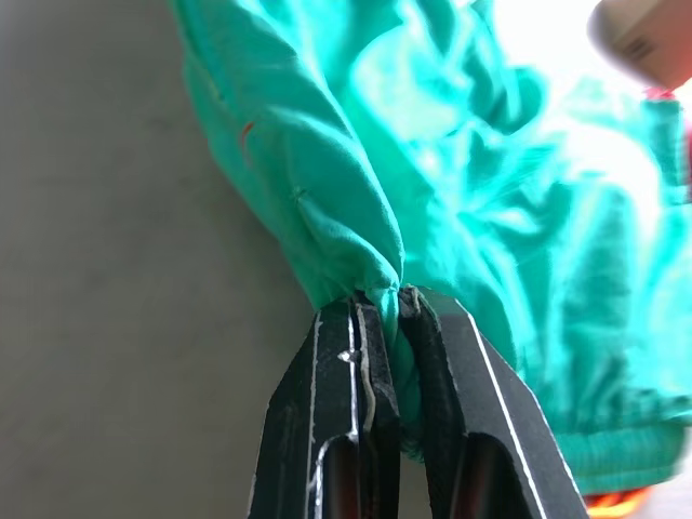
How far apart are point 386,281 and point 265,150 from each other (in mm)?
42

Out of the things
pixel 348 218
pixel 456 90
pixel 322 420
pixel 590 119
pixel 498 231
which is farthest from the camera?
pixel 590 119

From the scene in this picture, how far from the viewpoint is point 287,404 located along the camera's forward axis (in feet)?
0.209

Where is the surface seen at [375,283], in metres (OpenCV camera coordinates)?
(0.006, 0.005, 0.085)

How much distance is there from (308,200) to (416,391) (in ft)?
0.147

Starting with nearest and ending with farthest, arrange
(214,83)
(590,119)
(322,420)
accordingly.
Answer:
(322,420)
(214,83)
(590,119)

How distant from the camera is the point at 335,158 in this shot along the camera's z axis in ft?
0.307

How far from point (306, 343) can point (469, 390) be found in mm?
28

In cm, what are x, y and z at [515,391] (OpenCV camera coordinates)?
(2.6, 2.0, 6.5)

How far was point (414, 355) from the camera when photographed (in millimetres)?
78

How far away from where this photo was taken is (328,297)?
95 millimetres

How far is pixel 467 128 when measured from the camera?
0.186 metres

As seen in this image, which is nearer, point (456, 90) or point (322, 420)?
point (322, 420)

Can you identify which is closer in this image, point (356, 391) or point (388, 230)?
point (356, 391)

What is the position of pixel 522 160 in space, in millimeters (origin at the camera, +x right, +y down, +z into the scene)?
(79, -44, 188)

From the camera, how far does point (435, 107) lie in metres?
0.180

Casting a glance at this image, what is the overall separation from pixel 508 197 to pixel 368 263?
108 mm

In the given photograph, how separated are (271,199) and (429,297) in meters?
0.043

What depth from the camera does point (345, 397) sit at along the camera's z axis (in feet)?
0.202

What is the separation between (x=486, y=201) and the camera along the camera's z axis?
16.6 centimetres

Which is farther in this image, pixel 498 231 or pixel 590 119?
pixel 590 119

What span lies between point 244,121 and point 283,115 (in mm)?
11

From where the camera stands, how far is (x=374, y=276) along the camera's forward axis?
86mm
